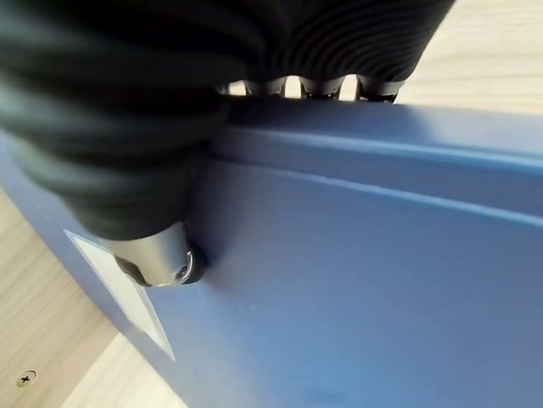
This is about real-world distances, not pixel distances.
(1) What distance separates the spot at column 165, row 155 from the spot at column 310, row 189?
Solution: About 3.6cm
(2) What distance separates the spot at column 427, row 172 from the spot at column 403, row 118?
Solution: About 1.7cm
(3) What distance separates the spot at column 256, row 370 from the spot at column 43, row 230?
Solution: About 21.4cm
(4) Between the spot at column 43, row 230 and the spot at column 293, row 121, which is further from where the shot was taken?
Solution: The spot at column 43, row 230
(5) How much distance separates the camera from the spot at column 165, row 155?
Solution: About 6.5cm
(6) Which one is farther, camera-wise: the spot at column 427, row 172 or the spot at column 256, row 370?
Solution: The spot at column 256, row 370
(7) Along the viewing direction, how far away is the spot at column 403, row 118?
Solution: About 6.3cm
